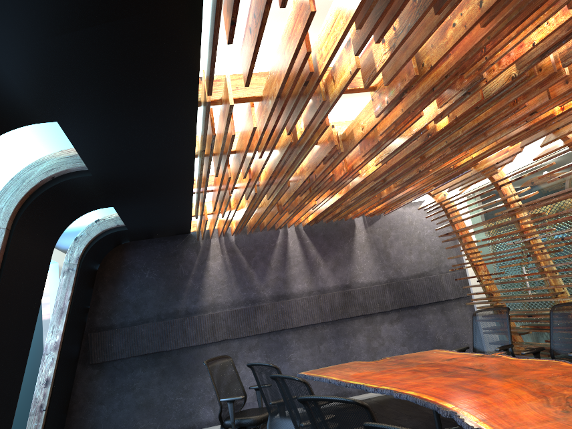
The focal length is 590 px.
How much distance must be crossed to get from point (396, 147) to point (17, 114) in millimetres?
3237

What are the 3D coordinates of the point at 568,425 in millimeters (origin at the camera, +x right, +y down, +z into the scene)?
(1574, 1163, 3399)

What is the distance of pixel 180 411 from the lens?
9.57 meters

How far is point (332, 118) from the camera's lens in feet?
20.9

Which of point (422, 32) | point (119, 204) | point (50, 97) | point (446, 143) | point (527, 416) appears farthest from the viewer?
point (119, 204)

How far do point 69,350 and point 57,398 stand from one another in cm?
60

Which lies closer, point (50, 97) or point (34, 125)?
point (50, 97)

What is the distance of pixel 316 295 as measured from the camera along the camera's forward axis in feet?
33.4

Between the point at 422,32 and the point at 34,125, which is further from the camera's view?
the point at 34,125

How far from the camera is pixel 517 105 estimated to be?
15.0 ft

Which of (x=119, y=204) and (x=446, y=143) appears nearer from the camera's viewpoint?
(x=446, y=143)

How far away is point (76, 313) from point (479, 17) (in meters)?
7.32

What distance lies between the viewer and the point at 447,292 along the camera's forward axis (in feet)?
34.6

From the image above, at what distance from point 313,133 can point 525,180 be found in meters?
5.61

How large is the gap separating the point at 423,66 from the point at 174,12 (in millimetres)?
1629

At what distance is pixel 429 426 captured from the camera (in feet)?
24.5

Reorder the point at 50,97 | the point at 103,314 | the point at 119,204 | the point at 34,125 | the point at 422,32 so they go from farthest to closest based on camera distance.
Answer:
the point at 103,314 > the point at 119,204 > the point at 34,125 > the point at 50,97 > the point at 422,32

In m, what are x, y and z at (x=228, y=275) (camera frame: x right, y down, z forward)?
(-0.95, 1.00, 10.01)

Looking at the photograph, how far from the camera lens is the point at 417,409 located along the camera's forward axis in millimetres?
8558

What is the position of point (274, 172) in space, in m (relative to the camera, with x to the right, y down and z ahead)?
(-0.11, -0.42, 5.84)

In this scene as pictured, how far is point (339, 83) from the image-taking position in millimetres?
3601

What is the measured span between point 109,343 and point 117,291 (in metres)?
0.79

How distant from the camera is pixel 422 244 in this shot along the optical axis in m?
10.6
